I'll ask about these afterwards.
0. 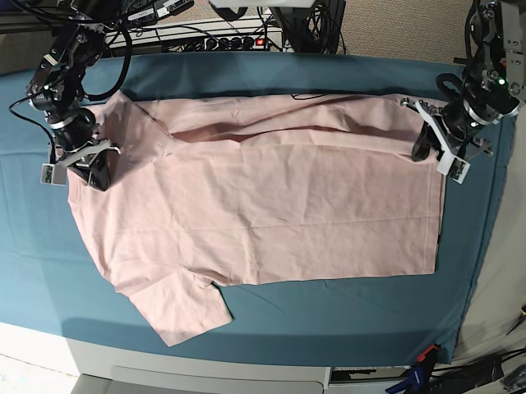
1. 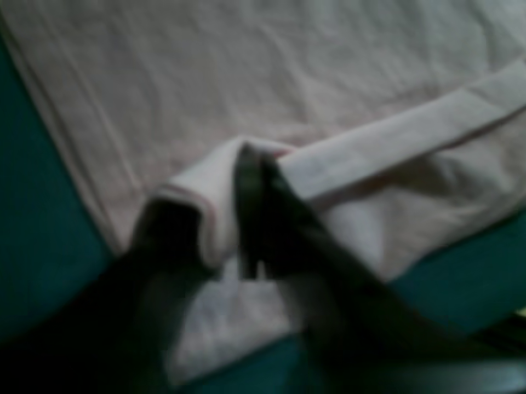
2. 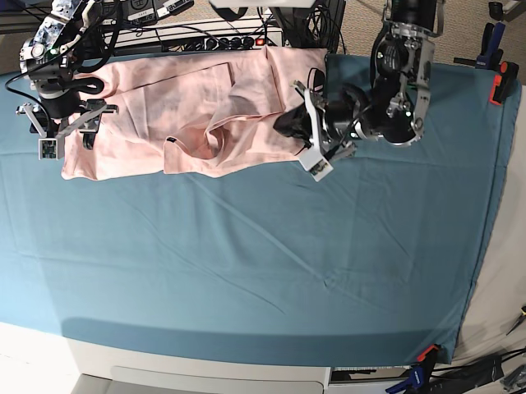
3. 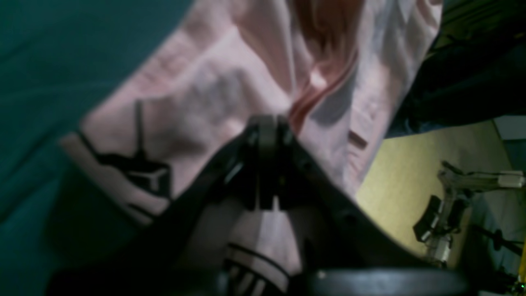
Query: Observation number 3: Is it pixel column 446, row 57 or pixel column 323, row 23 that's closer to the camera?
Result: Pixel column 323, row 23.
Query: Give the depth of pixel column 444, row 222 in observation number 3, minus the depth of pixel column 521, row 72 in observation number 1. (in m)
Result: 1.456 metres.
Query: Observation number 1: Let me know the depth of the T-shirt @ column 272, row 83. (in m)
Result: Approx. 0.205 metres.
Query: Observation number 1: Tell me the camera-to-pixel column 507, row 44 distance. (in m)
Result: Approx. 0.218 metres.
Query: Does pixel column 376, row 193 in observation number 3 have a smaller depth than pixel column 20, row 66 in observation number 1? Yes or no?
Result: No.
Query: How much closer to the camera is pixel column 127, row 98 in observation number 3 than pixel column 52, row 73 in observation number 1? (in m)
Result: 0.074 metres.
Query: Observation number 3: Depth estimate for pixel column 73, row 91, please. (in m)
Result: Approx. 0.116 metres.
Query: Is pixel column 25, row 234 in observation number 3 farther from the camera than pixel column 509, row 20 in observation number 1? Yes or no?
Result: No.
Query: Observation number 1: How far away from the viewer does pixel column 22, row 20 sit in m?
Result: Approx. 0.188 metres.
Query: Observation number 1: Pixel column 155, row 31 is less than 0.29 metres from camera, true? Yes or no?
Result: Yes.
